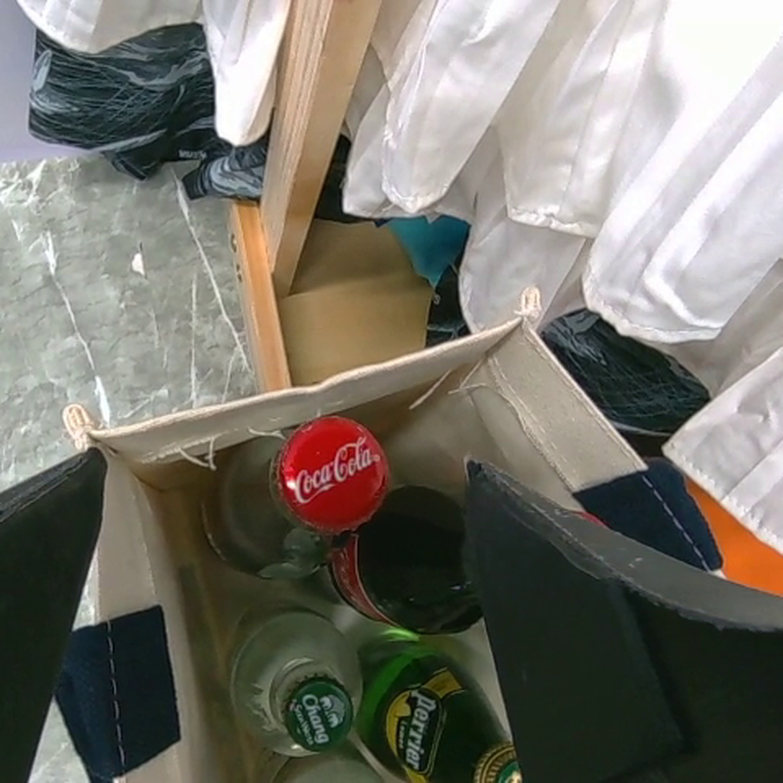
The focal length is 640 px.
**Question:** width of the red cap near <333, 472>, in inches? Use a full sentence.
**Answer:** From the image, the width of the red cap near <333, 472> is estimated at 1.1 inches.

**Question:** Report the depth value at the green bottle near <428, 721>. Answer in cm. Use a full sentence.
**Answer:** In camera coordinates, the green bottle near <428, 721> has a depth of 29.1 centimeters.

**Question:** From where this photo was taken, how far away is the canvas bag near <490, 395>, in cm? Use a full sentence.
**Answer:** The z-distance from the camera to the canvas bag near <490, 395> is 22.4 centimeters.

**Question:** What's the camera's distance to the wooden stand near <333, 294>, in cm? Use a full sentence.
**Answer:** Seen from the camera, the wooden stand near <333, 294> lies at a depth of 46.2 centimeters.

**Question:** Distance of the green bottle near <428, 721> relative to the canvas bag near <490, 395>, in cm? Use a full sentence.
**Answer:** The green bottle near <428, 721> lies at a distance from the canvas bag near <490, 395> of about 16.4 centimeters.

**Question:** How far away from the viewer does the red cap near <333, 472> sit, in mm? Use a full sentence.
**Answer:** The distance between the lens and the red cap near <333, 472> is 150 millimeters.

